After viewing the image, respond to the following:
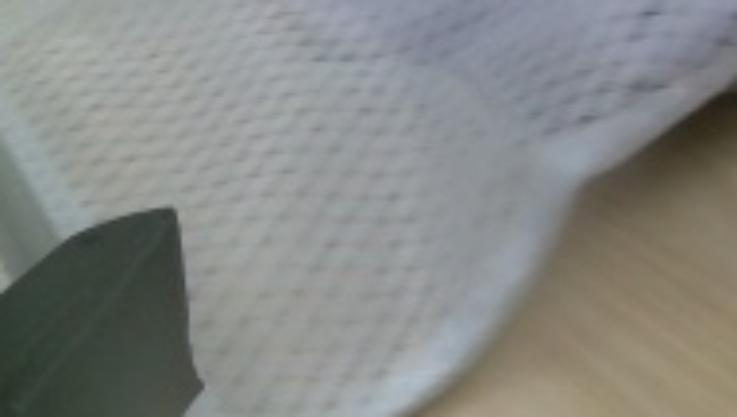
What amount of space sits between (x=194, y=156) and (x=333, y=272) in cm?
5.2

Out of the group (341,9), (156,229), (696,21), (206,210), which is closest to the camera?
(156,229)

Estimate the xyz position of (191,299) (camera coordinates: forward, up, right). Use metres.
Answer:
(0.195, -0.020, -0.040)

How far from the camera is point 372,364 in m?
0.18

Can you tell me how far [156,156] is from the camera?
0.22m

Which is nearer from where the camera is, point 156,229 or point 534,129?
point 156,229

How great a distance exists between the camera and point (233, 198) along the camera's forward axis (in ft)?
0.69

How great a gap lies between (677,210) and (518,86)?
54mm

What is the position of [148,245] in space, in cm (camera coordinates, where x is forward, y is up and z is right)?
(9.0, -0.4, -2.2)

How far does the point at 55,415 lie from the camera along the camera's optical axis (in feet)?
0.23

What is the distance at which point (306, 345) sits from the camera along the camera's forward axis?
0.18 meters

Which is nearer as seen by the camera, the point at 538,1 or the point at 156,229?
the point at 156,229

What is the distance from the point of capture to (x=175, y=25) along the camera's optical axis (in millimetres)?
248

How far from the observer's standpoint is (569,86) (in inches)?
7.57

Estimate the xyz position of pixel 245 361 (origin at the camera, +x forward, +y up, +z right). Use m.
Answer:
(0.184, -0.033, -0.026)

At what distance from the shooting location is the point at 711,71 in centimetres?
18.9

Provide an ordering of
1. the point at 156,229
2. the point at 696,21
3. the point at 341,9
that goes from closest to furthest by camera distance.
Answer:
1. the point at 156,229
2. the point at 696,21
3. the point at 341,9

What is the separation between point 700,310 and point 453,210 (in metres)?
0.06

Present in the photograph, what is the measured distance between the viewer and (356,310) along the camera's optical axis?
0.19 m

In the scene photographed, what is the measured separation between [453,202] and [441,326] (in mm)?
31

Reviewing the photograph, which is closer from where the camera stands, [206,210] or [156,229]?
[156,229]

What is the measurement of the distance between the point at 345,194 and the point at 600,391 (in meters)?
0.08
